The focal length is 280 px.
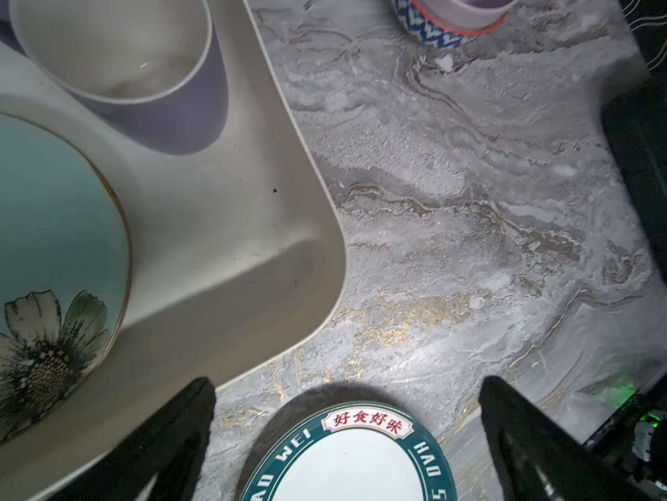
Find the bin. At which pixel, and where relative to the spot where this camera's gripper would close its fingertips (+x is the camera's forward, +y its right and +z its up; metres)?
(233, 226), offset (0.134, -0.085, 0.065)

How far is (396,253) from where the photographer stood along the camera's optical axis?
0.836 feet

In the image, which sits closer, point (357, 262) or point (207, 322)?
point (207, 322)

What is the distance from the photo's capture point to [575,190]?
11.59 inches

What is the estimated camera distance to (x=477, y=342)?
0.866 feet

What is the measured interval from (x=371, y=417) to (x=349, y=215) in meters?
0.16

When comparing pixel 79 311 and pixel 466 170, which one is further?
pixel 466 170

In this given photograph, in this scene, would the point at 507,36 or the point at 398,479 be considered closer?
the point at 398,479

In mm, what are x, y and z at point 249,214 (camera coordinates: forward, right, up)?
(233, -68, 28)

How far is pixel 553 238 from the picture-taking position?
28.6 cm

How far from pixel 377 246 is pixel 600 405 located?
287 millimetres

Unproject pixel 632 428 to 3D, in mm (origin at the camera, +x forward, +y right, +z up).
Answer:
(280, 310, -173)

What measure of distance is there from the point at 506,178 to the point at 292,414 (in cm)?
29.2

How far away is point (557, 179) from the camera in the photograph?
11.44 inches

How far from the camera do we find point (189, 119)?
179mm

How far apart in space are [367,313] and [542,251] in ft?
0.66

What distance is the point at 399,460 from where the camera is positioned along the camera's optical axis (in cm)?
24.6

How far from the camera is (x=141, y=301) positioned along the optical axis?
217 millimetres
